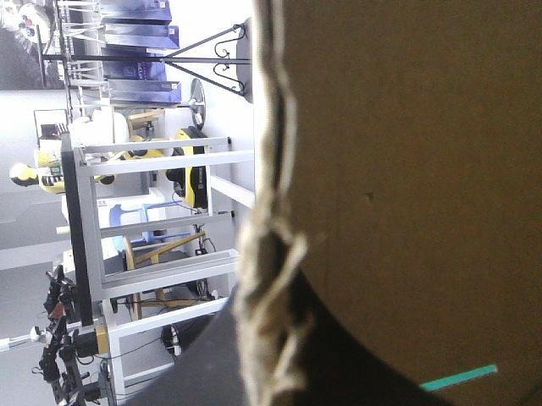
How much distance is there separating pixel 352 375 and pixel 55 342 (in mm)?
2040

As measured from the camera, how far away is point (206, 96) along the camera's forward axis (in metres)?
3.02

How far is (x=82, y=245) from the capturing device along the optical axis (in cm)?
156.1

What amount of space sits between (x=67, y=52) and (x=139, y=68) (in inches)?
11.71

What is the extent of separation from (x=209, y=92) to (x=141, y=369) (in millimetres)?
1794

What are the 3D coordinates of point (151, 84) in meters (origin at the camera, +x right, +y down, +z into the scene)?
(-0.540, -0.456, 1.951)

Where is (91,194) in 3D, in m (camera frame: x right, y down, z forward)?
(-0.649, 0.044, 1.548)

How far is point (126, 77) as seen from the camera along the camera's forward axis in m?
1.92

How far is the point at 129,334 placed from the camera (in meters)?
1.93

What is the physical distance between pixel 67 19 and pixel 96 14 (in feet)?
0.39

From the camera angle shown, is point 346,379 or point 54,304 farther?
point 54,304

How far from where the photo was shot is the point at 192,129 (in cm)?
321.3

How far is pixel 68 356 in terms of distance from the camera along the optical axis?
71.97 inches

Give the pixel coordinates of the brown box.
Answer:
[406,169]

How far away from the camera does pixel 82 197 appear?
1.54 m

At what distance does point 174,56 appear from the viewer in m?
2.04

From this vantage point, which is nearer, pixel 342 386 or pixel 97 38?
pixel 342 386
